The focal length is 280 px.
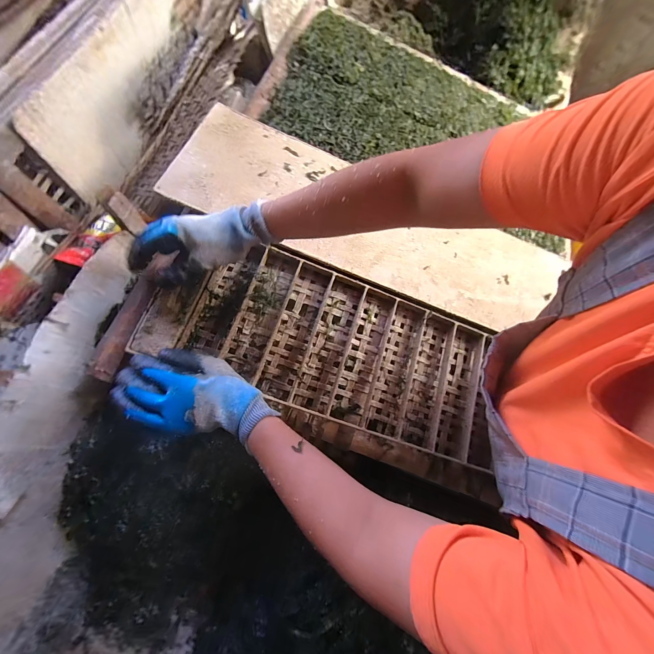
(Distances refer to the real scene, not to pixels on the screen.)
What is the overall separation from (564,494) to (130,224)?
1.870 ft

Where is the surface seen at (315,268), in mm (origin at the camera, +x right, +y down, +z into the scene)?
(-19, -102, 474)

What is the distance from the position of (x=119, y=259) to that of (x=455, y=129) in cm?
75.1

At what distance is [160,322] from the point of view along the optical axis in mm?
394

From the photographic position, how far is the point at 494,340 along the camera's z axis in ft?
0.886

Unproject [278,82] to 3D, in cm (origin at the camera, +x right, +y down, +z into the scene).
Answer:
(-10.5, -52.9, 59.6)

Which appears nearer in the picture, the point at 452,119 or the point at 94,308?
the point at 94,308

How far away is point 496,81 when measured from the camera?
0.791m

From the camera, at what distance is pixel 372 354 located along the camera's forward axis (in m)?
0.473

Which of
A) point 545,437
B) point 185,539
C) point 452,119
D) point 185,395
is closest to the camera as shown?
point 545,437

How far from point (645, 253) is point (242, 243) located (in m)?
0.353

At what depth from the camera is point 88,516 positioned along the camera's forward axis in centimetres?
41.2

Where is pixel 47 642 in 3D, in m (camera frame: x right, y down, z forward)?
(-0.442, 0.498, 0.435)

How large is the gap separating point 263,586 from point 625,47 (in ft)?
6.562

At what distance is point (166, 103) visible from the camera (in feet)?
1.858

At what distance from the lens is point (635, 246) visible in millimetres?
178

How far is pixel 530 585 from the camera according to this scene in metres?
0.163

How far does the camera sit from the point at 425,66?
700 millimetres

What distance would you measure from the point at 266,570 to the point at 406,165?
57.1cm

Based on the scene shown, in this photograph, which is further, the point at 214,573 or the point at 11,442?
the point at 214,573

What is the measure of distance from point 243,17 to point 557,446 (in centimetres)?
110.3

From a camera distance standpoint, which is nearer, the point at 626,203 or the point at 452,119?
the point at 626,203

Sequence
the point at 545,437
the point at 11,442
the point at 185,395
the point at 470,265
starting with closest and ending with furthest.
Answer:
the point at 545,437, the point at 185,395, the point at 11,442, the point at 470,265
